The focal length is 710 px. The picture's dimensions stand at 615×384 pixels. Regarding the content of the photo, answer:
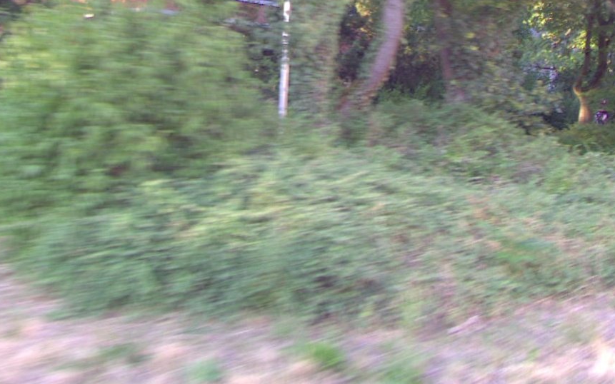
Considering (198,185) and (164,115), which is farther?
(164,115)

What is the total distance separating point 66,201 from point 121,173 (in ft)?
1.87

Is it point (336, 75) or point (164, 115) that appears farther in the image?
point (336, 75)

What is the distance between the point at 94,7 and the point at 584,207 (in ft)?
15.2

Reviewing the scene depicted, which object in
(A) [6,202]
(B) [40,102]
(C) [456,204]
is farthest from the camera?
(C) [456,204]

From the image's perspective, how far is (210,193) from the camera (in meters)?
5.00

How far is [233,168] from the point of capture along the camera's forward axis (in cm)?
503

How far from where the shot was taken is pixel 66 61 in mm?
4811

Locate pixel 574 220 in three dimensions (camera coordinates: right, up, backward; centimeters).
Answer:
(215, -21, -614)

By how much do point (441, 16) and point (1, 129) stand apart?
253 inches

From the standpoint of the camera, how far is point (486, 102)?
34.1 ft

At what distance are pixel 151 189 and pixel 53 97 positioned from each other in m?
0.97

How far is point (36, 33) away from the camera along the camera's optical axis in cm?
499

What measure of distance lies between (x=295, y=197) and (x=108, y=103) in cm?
144

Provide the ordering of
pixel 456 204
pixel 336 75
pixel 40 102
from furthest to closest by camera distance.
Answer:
pixel 336 75 > pixel 456 204 > pixel 40 102

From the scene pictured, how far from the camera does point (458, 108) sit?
10585 mm

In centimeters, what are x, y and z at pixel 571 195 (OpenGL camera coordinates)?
(251, -1, -720)

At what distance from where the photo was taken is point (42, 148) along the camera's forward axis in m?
5.16

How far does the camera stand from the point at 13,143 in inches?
196

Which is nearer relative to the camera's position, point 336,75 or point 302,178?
point 302,178

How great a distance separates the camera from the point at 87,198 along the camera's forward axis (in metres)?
4.95

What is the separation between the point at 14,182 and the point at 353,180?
2.52 meters

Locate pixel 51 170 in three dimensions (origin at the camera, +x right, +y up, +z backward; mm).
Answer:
(-1926, 150, -5181)
